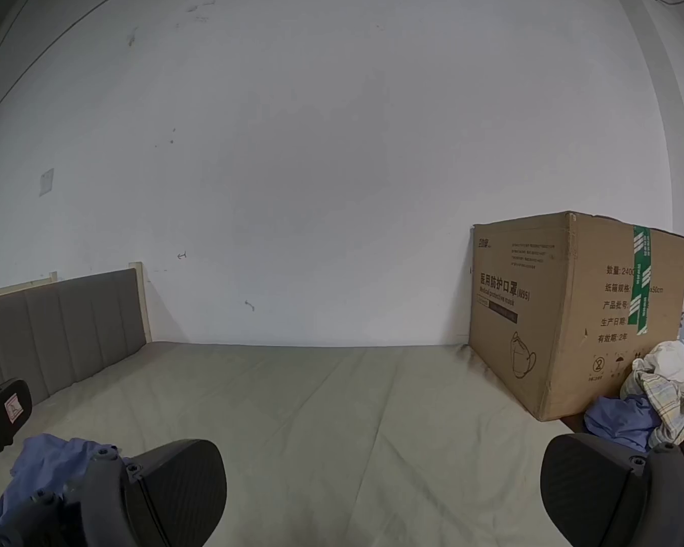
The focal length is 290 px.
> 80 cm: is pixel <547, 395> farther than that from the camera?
no
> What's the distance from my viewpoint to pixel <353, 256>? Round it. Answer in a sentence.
The estimated depth of pixel <353, 256> from the camera is 113 cm.
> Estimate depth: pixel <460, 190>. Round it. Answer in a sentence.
The camera sees pixel <460, 190> at a depth of 107 cm.
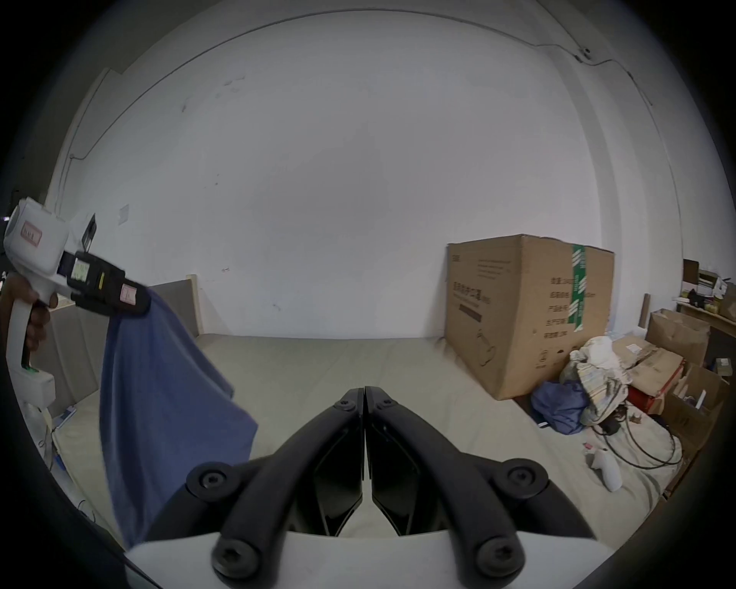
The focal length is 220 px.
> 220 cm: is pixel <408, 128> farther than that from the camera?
no
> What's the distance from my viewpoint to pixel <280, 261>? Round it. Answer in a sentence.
The estimated depth of pixel <280, 261> from the camera is 110 cm.
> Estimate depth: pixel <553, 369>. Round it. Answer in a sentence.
The camera sees pixel <553, 369> at a depth of 53 cm.
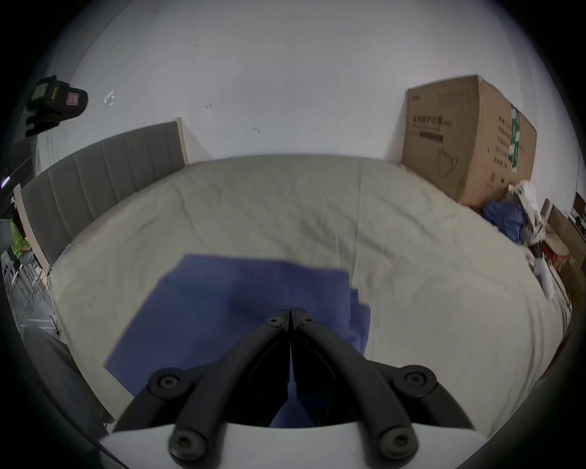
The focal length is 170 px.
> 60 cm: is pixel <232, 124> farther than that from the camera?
yes
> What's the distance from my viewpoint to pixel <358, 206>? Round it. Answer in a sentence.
The estimated depth of pixel <358, 206> from the camera is 37 cm.
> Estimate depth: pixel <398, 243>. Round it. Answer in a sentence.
The camera sees pixel <398, 243> at a depth of 26 cm.
